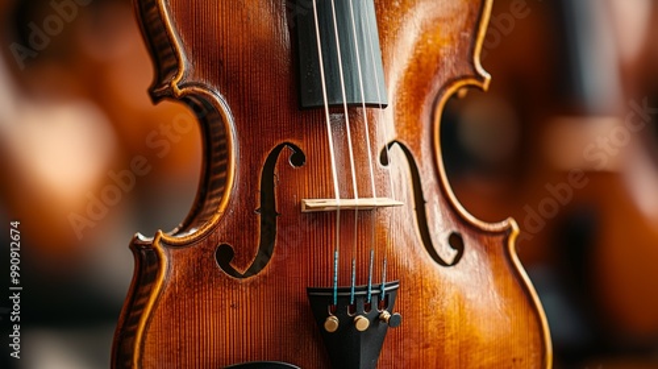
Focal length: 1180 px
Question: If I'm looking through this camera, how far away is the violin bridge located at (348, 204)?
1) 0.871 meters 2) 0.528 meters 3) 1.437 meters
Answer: 2

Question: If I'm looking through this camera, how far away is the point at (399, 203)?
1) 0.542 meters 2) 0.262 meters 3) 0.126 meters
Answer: 1

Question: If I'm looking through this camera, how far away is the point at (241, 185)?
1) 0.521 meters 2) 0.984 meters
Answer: 1

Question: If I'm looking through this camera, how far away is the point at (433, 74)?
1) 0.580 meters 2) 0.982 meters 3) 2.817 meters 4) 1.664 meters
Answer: 1

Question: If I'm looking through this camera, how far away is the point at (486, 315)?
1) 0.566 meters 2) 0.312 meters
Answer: 1

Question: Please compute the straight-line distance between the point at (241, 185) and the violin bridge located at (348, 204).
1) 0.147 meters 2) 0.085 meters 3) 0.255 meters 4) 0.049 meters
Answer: 4

